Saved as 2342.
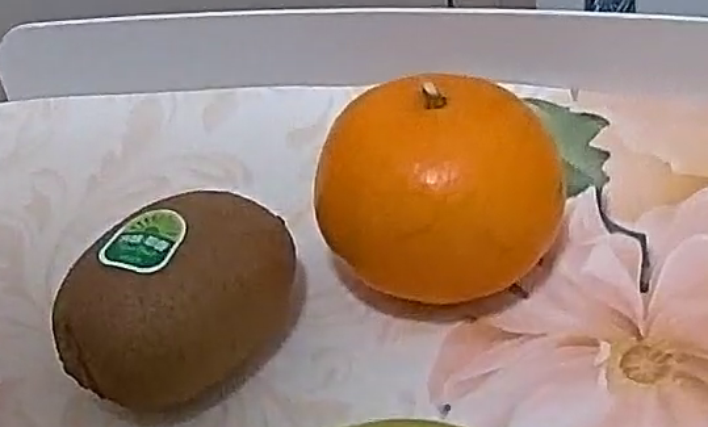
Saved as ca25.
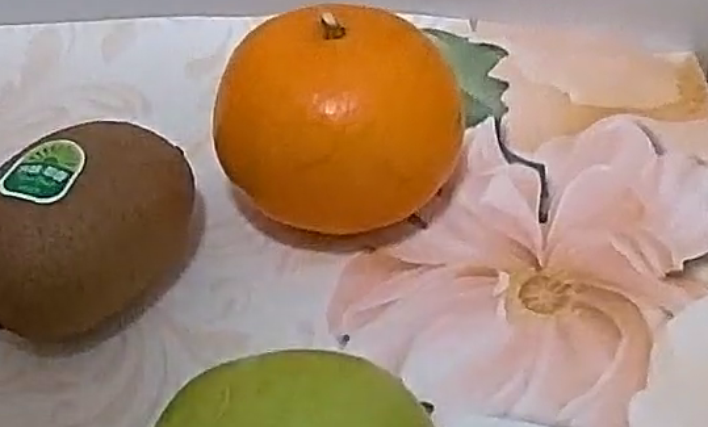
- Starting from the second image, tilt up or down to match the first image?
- up
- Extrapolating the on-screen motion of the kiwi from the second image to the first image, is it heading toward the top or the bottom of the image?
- the bottom
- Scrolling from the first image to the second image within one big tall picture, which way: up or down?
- down
